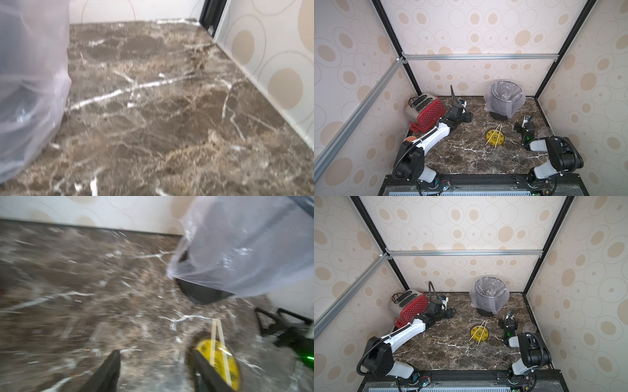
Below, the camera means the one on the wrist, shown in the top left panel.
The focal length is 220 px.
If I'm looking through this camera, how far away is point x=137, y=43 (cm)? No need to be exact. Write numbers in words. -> Thirty-six centimetres
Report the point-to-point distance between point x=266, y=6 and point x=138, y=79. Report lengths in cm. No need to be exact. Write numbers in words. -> Twenty-four centimetres
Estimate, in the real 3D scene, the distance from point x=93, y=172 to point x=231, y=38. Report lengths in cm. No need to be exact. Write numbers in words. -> Thirty-nine centimetres
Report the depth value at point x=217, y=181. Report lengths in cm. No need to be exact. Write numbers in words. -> Twenty-one centimetres
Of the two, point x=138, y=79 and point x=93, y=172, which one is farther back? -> Point x=138, y=79
